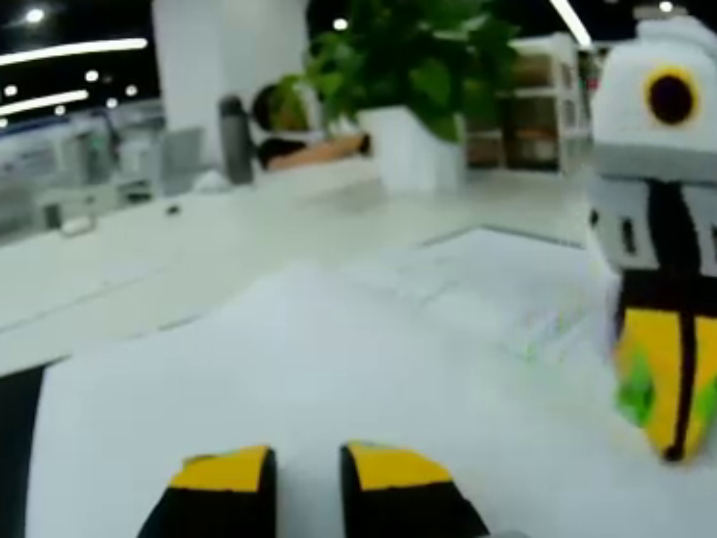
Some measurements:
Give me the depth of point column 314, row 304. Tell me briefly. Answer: Roughly 25.1 cm.
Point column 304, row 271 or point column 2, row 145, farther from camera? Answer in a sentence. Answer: The more distant is point column 2, row 145.
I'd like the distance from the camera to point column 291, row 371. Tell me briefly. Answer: About 18.2 cm.
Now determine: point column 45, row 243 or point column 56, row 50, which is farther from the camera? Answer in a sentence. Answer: Point column 56, row 50 is farther.
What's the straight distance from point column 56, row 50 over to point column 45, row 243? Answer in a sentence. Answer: They're about 439.2 cm apart.
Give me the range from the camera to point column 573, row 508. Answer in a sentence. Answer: It's about 9.4 cm away.
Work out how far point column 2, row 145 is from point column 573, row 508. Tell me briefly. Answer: ~575.4 cm
